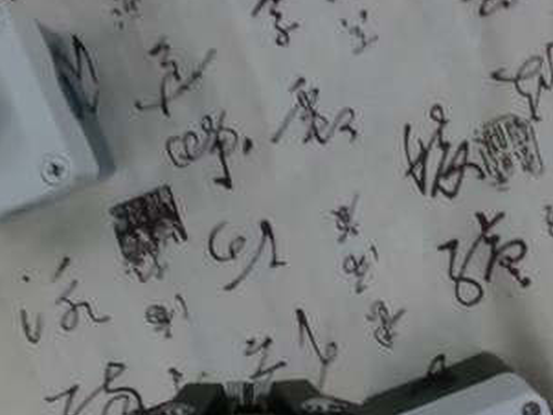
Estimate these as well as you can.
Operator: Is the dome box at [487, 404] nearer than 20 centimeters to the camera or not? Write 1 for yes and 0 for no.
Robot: 0
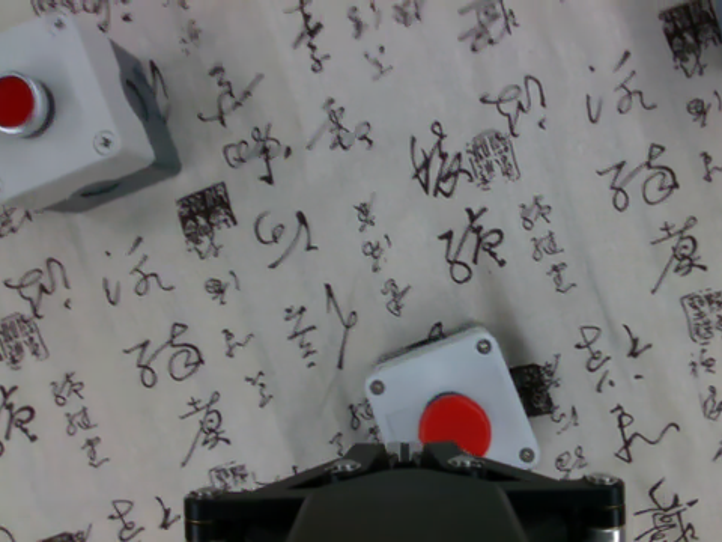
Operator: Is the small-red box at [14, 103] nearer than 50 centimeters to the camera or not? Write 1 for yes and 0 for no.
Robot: 1
